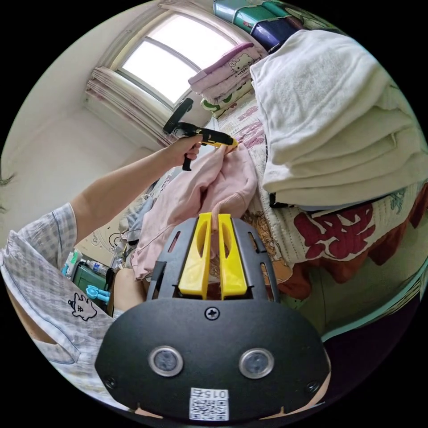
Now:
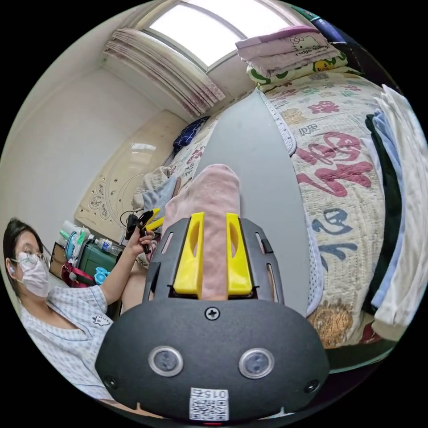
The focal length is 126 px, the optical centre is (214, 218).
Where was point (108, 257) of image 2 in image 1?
[99, 277]
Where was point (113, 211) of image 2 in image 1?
[102, 238]
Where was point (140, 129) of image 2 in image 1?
[122, 166]
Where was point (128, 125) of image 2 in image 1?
[111, 162]
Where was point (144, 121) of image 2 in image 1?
[125, 159]
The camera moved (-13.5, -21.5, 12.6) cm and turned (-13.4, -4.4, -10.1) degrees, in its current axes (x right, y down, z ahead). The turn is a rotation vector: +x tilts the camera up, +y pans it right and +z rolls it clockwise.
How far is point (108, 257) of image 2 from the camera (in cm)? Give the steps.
Match in image 1: (99, 277)
Lens distortion: too large to triangulate
Estimated depth: about 94.3 cm
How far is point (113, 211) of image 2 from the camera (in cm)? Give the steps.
Match in image 1: (102, 238)
Lens distortion: too large to triangulate
Estimated depth: about 119.4 cm
